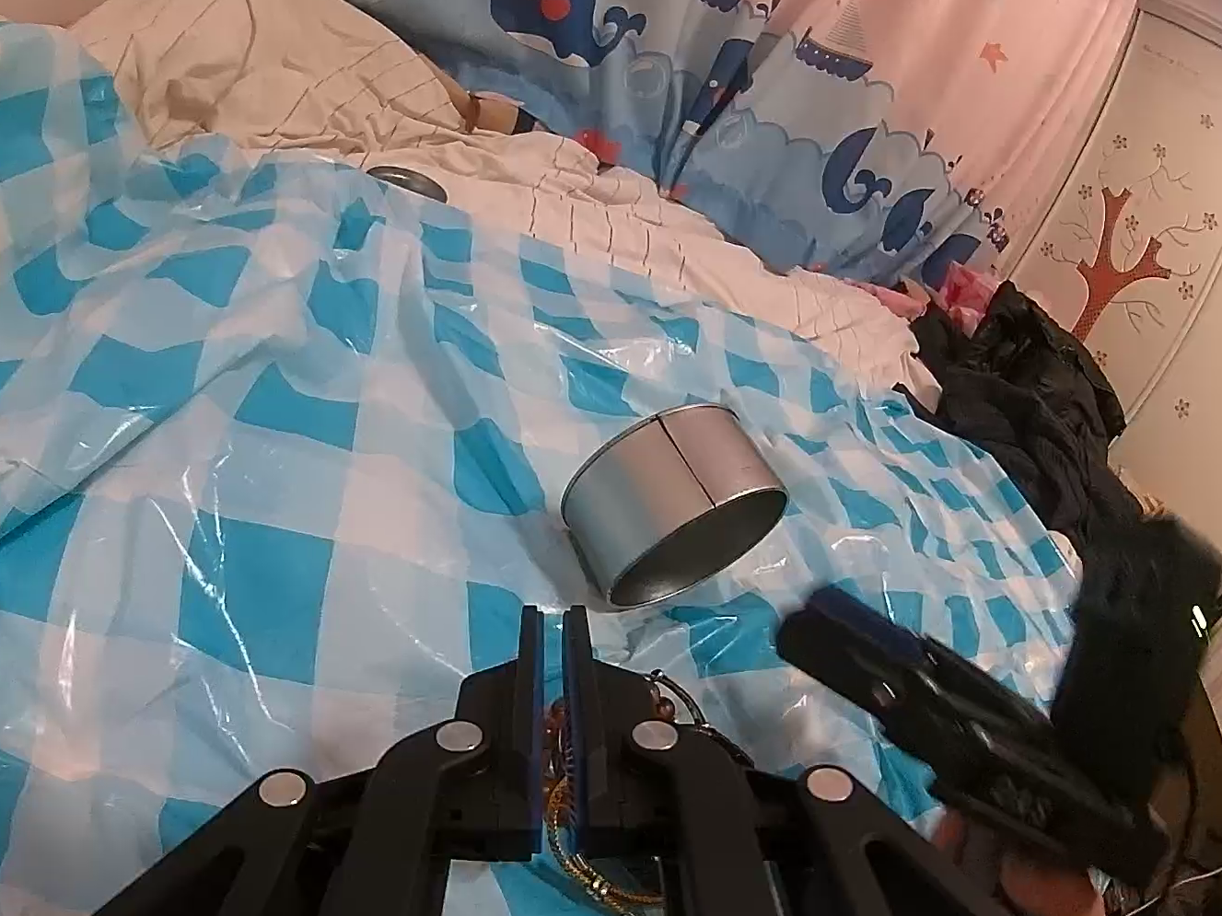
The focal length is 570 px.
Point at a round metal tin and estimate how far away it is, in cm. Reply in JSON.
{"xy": [673, 517], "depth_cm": 21.8}
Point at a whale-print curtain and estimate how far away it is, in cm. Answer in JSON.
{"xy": [567, 2], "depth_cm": 71.9}
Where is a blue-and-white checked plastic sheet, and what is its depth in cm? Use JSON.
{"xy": [226, 453], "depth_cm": 20.3}
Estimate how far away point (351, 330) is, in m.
0.324
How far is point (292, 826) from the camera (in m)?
0.057
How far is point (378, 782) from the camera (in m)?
0.067
